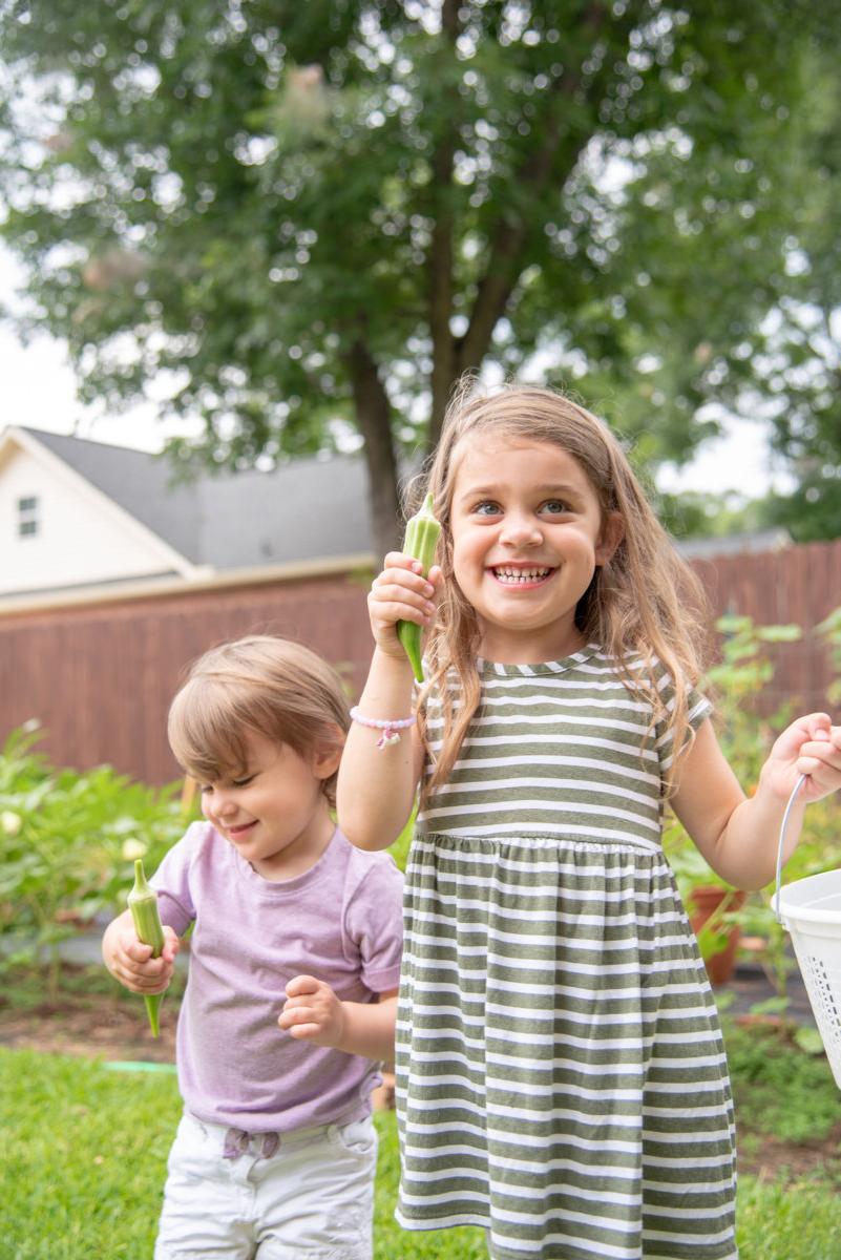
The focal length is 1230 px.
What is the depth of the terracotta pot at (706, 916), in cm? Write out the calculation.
Edges: (723, 887), (714, 988)
True span ~ 31.3 cm
Span in the image = sqrt((723 - 714)**2 + (988 - 887)**2) = 101 px
Depth = focal length * true span / span in the image = 1230 * 31.3 / 101 = 381.2 cm
